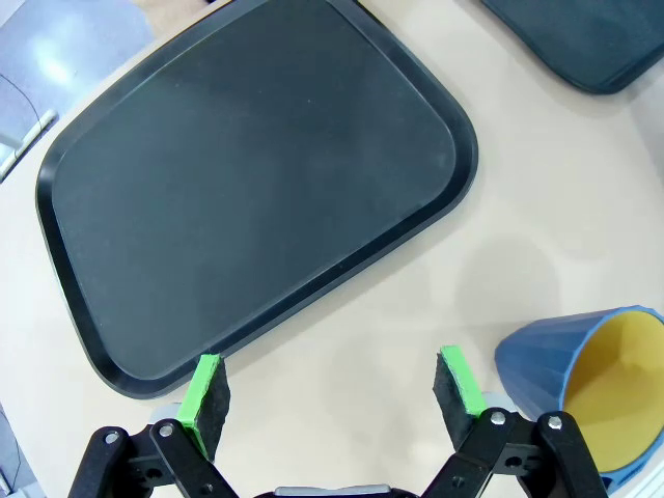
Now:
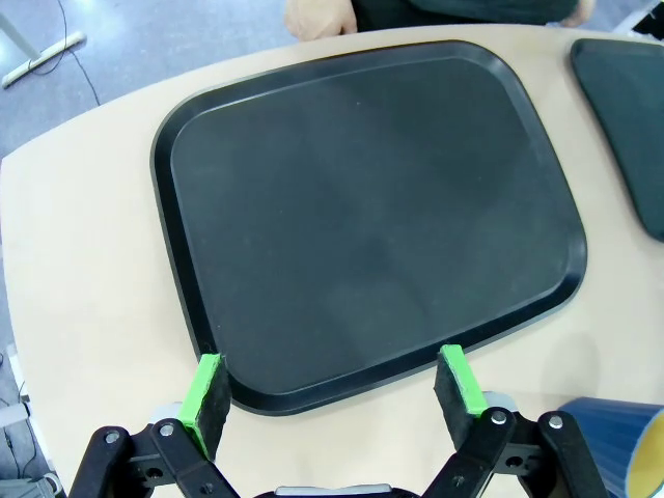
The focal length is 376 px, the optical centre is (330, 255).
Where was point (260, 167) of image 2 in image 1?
[108, 177]
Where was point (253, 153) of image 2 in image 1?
[102, 167]
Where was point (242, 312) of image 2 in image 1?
[115, 308]
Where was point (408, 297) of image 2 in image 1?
[249, 251]
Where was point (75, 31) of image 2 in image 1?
[46, 111]
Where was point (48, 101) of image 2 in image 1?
hidden
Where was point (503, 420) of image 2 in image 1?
on the gripper
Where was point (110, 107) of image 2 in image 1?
[14, 174]
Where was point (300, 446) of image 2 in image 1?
hidden
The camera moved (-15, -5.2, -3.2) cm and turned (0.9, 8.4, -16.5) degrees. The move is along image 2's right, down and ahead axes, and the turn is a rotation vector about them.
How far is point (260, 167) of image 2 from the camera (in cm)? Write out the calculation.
Match in image 1: (108, 177)
Lens distortion: too large to triangulate
Depth by eye ~ 28.6 cm
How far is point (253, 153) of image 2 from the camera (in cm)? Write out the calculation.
Match in image 1: (102, 167)
Lens distortion: too large to triangulate
Depth by eye ~ 28.7 cm
